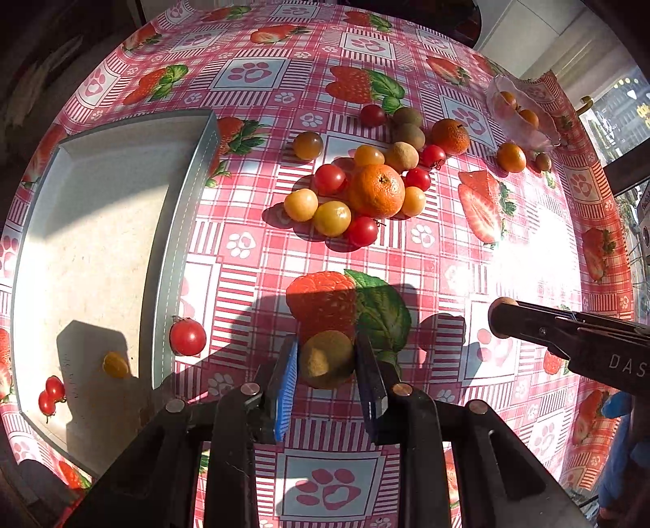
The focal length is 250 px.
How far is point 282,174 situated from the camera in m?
0.178

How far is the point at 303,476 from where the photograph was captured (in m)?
0.136

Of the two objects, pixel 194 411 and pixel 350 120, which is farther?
pixel 350 120

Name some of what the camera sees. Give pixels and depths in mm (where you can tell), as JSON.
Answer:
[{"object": "brown-green round fruit", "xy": [327, 358], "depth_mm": 110}, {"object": "orange fruit", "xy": [511, 157], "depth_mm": 192}, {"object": "clear glass bowl", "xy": [520, 122]}, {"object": "grey tray", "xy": [163, 244]}]

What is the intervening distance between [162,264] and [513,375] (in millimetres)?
286

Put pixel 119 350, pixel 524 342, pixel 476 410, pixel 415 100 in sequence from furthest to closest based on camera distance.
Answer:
pixel 415 100, pixel 524 342, pixel 119 350, pixel 476 410

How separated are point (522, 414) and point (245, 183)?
0.329m

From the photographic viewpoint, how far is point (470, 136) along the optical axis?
0.712 ft

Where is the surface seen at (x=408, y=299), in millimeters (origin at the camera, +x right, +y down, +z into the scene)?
(58, 16, 171)

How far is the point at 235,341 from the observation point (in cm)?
15.1

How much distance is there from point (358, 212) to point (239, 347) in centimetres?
11.8

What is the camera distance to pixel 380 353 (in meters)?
0.161

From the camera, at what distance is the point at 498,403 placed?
0.162 meters

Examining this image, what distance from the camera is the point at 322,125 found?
0.628 feet

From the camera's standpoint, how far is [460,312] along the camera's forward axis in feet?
0.569

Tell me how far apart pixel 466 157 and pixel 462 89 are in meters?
0.151

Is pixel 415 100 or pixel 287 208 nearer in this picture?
pixel 287 208

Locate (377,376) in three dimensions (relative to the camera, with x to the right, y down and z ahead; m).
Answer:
(0.020, 0.038, 0.090)
